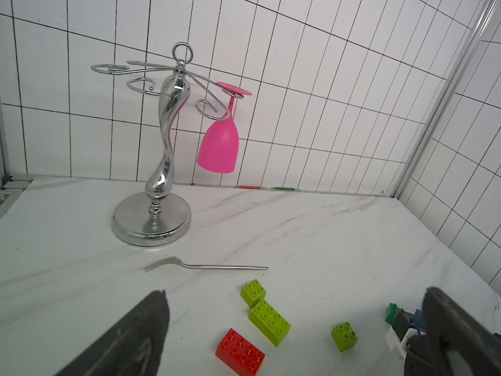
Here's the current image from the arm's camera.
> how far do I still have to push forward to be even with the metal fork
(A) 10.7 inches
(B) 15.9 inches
A
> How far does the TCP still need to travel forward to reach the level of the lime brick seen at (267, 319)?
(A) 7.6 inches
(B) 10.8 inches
A
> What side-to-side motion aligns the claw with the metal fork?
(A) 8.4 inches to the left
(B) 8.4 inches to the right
A
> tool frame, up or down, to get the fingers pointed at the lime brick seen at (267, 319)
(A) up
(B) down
B
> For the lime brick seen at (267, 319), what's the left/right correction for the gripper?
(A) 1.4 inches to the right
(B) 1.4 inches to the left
B
